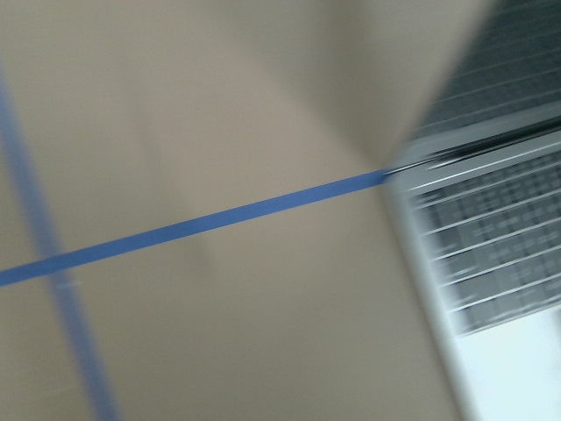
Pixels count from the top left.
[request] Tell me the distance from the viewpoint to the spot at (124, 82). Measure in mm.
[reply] Approx. 273 mm.
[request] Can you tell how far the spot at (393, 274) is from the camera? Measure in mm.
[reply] Approx. 288 mm.
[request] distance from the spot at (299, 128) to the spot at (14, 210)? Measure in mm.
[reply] Approx. 199 mm.
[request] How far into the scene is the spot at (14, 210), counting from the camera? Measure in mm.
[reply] Approx. 271 mm.
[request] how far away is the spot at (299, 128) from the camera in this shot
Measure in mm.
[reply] Approx. 281 mm.
